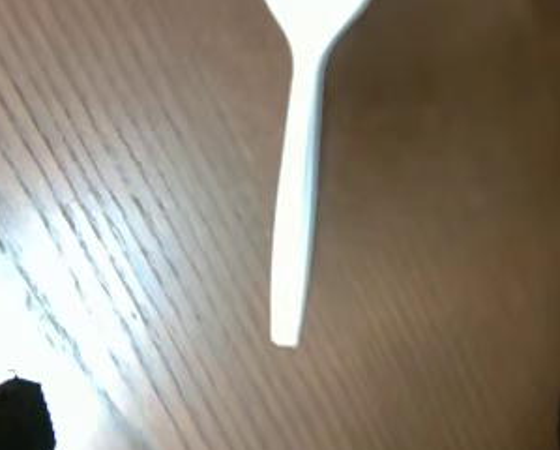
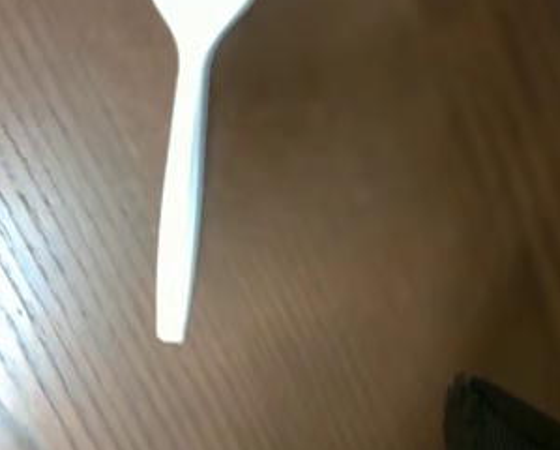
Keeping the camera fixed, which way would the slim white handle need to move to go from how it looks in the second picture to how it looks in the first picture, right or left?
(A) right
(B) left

(A) right

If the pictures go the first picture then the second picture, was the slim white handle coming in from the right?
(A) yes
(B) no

(A) yes

